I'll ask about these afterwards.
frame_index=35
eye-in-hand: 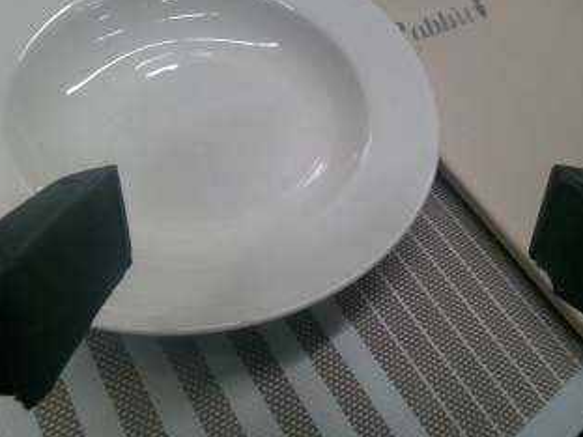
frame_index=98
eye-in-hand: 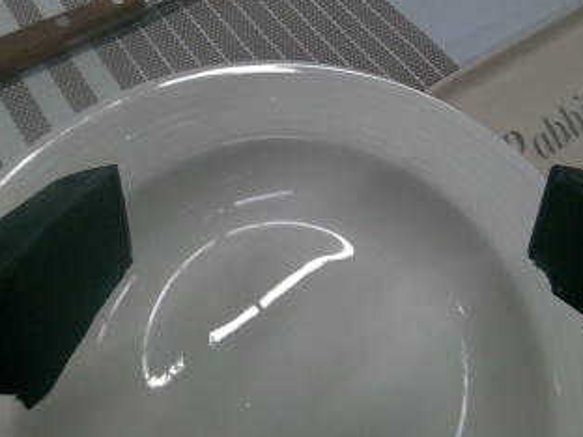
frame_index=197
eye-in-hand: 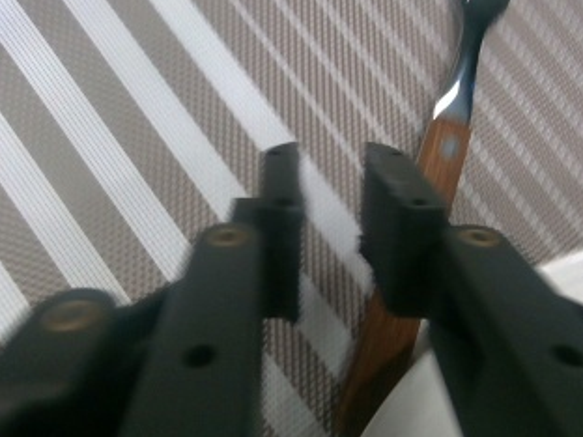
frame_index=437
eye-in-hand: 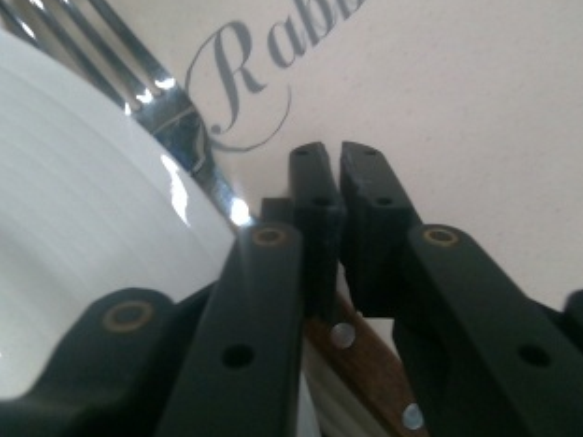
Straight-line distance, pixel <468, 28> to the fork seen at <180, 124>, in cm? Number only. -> 9.2
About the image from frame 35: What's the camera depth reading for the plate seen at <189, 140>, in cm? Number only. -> 19.2
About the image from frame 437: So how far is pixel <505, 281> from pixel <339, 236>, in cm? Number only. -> 3.1
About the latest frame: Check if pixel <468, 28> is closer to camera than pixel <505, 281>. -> No.
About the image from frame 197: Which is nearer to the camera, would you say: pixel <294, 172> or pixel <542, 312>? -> pixel <542, 312>
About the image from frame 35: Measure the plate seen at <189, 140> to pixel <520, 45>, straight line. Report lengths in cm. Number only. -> 22.3
